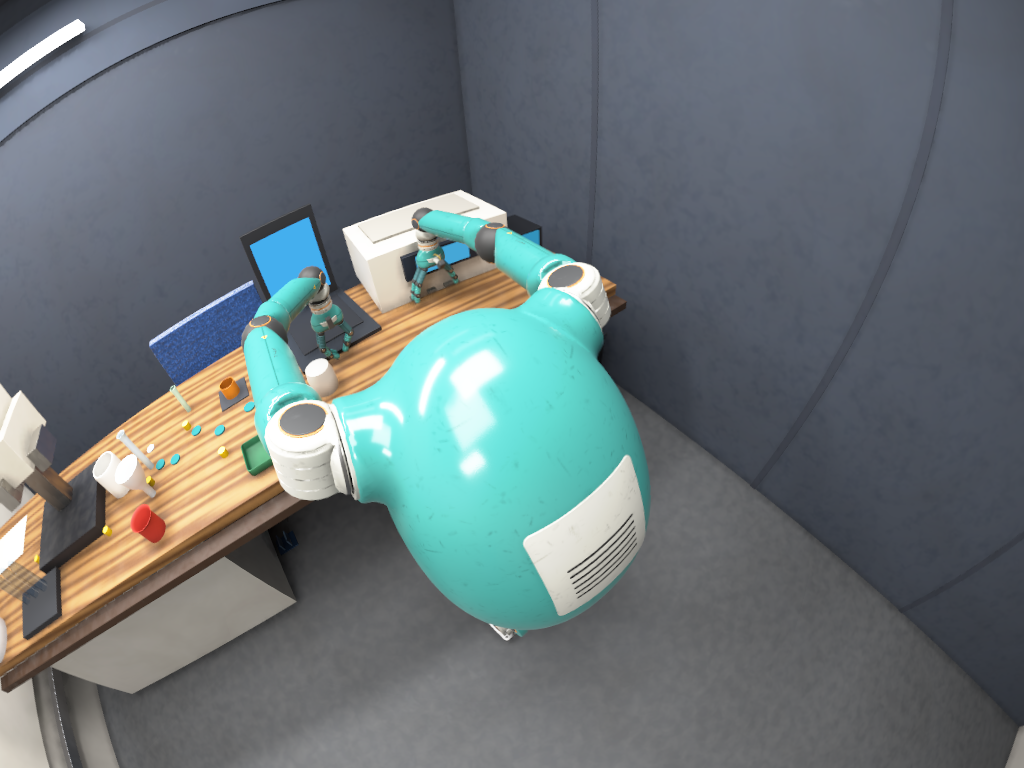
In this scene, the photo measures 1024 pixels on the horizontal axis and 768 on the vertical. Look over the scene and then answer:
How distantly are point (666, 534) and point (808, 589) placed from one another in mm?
684

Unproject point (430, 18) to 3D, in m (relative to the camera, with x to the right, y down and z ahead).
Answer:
(-0.391, -1.753, 1.359)

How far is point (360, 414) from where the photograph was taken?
0.45 m

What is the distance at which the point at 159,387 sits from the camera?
1500 mm

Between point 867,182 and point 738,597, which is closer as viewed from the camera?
point 867,182

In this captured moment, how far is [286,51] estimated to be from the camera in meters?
1.10

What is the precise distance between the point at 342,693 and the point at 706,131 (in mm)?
2222

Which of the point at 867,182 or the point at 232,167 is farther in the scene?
the point at 232,167

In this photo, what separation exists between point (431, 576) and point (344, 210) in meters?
1.81

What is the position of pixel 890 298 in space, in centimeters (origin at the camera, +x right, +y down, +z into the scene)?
(104.8, -23.7, 75.8)

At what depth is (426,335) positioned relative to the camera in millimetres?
494

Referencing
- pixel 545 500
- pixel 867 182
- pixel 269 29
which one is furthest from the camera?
pixel 269 29

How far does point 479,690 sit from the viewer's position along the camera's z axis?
108.5 cm

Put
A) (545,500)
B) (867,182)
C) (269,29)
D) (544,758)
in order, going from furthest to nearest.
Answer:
(269,29), (544,758), (867,182), (545,500)

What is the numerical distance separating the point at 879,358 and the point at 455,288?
137.3 cm

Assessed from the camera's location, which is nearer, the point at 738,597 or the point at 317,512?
the point at 738,597

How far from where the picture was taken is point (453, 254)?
1214mm

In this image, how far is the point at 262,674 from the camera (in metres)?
1.06

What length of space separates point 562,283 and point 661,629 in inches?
49.49

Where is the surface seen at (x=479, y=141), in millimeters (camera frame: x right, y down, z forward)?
(-170, -1267, 1856)

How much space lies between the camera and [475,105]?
1.72m

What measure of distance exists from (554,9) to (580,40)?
0.617 ft

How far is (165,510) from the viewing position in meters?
0.73
